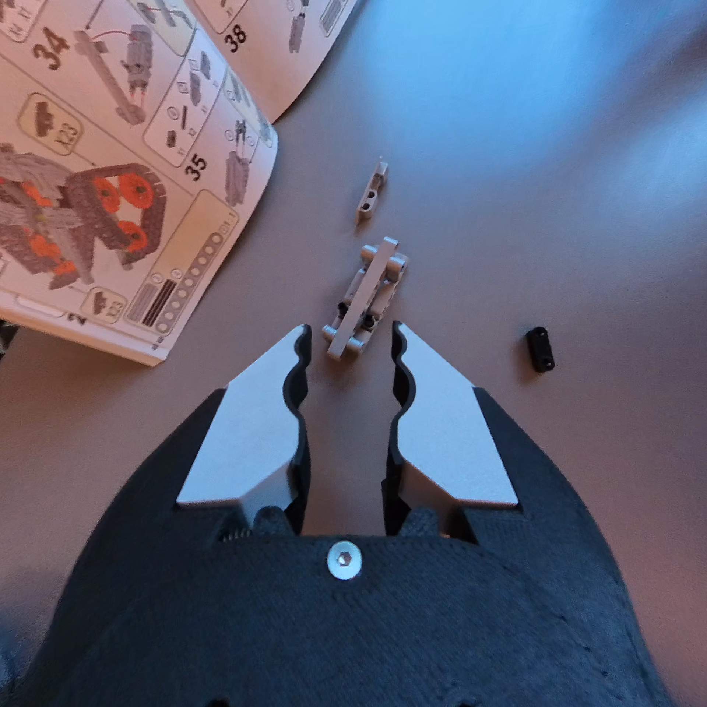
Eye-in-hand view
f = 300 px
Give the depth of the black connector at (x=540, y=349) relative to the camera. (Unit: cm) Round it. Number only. 15
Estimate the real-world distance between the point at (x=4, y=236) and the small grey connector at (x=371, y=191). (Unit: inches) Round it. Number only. 7
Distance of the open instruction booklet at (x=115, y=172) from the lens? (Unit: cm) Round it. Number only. 14
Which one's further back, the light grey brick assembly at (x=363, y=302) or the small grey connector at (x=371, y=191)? small grey connector
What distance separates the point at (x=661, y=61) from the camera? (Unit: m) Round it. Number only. 0.17
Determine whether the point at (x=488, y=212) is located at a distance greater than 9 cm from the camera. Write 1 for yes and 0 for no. 1
